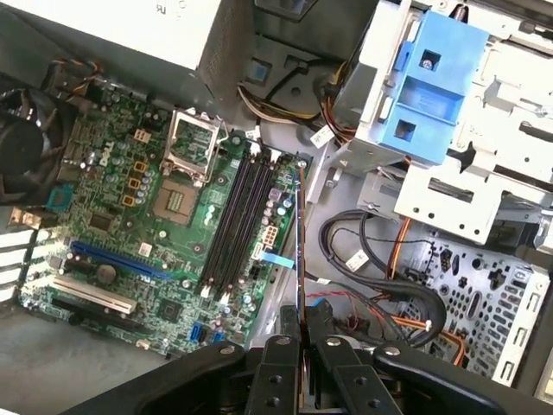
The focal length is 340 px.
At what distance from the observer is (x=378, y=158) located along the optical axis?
0.240 metres

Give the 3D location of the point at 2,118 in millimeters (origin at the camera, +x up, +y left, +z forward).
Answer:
(63, 185, 228)

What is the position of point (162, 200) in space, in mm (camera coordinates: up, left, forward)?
(11, 118, 353)

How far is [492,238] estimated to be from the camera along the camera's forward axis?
0.248 m

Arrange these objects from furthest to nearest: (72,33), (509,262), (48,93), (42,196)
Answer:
1. (42,196)
2. (48,93)
3. (509,262)
4. (72,33)

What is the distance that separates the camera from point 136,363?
338 millimetres

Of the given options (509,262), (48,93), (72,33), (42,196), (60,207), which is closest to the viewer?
(72,33)

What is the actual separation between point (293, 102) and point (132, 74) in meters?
0.158

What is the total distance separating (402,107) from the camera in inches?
7.78

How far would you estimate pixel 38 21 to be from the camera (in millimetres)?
219

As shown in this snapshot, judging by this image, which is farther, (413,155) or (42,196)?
(42,196)

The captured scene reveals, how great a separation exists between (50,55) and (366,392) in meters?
0.333

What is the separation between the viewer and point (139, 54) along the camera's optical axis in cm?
21.8

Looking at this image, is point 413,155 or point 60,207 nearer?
point 413,155

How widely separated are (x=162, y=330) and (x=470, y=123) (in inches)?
13.20

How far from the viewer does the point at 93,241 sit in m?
0.356

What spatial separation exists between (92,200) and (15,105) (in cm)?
13.6

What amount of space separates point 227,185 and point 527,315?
10.50 inches

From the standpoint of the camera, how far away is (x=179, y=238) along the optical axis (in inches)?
14.00

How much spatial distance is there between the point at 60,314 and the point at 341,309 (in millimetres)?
299

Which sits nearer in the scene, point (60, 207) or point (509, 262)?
point (509, 262)

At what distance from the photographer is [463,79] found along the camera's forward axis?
19.7 centimetres

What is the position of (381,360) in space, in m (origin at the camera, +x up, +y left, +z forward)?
(-0.047, -0.033, 0.106)
